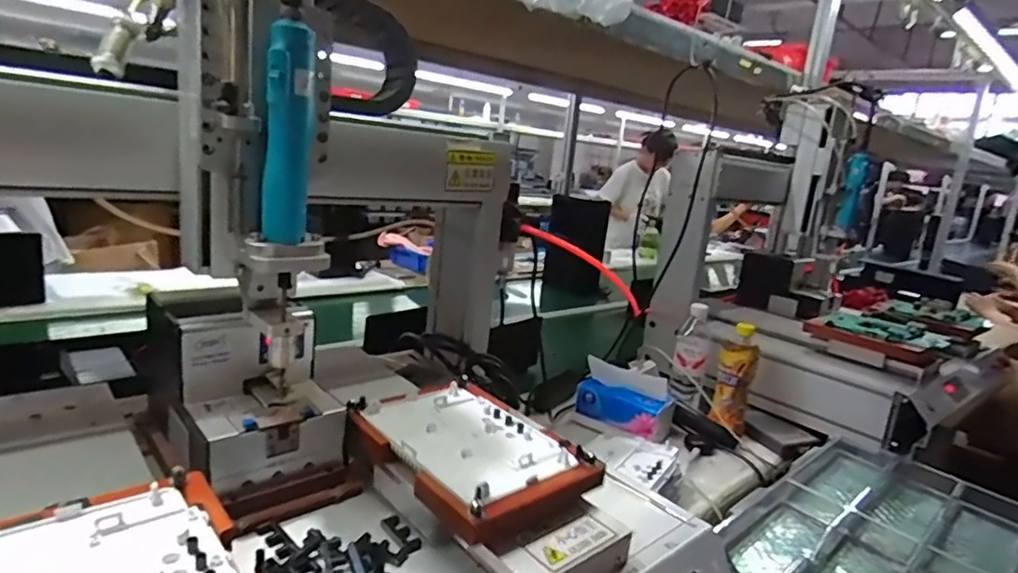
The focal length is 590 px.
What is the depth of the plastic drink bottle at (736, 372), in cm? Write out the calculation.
Opposite edges: (746, 322), (726, 429)
Actual size ≈ 20.0 cm
Size in the image = √((746 - 726)² + (429 - 322)²) = 109 px
Distance from the camera = focal length × actual size / size in the image = 590 × 20.0 / 109 = 108.3 cm
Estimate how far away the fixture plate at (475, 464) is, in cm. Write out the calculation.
Opposite edges: (361, 398), (560, 513)
Actual size ≈ 22.3 cm
Size in the image = √((560 - 361)² + (513 - 398)²) = 230 px
Distance from the camera = focal length × actual size / size in the image = 590 × 22.3 / 230 = 57.2 cm
